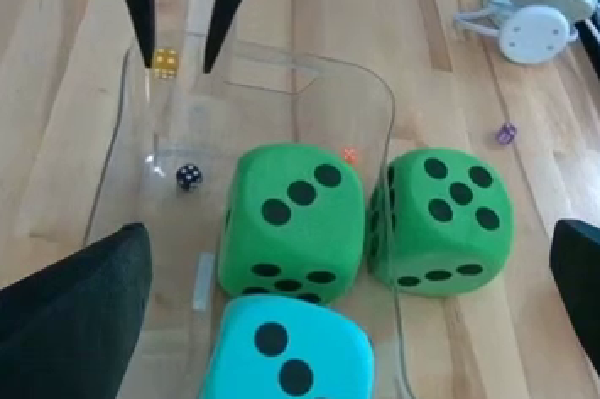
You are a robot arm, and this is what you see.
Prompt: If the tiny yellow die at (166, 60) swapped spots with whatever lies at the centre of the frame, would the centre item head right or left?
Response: left

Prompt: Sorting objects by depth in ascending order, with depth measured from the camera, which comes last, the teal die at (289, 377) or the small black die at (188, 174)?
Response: the small black die

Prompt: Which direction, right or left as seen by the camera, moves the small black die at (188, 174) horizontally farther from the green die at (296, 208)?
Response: left

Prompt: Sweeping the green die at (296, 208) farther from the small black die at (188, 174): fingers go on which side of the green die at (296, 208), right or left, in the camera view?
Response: left

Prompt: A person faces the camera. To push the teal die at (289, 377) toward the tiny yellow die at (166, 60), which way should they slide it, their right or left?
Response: right

